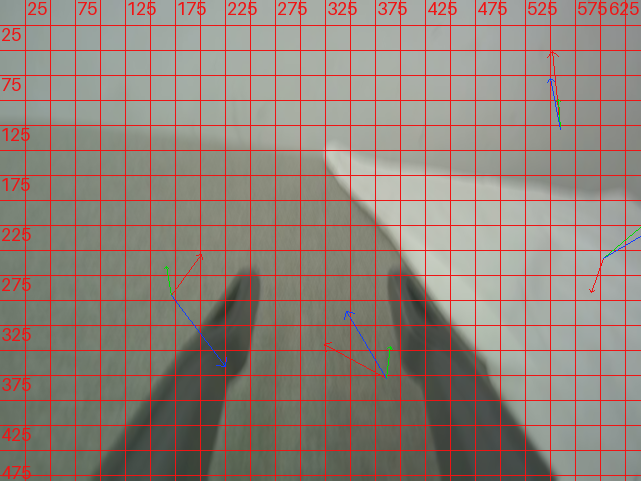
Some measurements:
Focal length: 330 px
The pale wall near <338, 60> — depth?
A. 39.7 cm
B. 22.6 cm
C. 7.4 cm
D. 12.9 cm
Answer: A. 39.7 cm
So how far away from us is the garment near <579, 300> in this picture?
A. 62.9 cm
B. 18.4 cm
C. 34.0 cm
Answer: B. 18.4 cm
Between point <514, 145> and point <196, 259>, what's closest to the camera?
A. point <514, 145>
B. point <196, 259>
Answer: B. point <196, 259>
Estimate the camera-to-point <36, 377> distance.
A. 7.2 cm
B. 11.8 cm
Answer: B. 11.8 cm
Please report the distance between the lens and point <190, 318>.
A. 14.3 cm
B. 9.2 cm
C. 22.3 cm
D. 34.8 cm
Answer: A. 14.3 cm
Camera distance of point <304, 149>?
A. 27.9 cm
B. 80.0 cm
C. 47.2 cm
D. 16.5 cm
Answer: C. 47.2 cm
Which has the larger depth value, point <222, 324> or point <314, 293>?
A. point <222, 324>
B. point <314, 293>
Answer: B. point <314, 293>
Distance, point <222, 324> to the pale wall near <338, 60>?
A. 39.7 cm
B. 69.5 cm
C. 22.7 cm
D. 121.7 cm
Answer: A. 39.7 cm
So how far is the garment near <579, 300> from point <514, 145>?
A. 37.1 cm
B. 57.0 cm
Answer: A. 37.1 cm
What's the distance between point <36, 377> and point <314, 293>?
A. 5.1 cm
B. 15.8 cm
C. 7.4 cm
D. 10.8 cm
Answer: D. 10.8 cm
